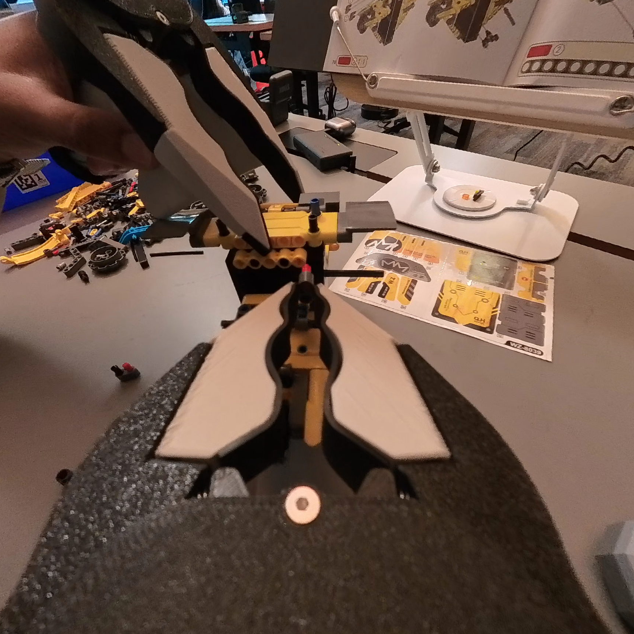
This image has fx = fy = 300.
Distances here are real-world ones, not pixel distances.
Between point (x=312, y=85) and point (x=458, y=296), the distance is 2.547 m.
Of point (x=587, y=306) and point (x=319, y=116), the one sitting further away is point (x=319, y=116).
For point (x=312, y=85) versus point (x=540, y=270), the deeper object is point (x=312, y=85).
Along the camera's viewing axis, point (x=307, y=20) is 0.322 m out.
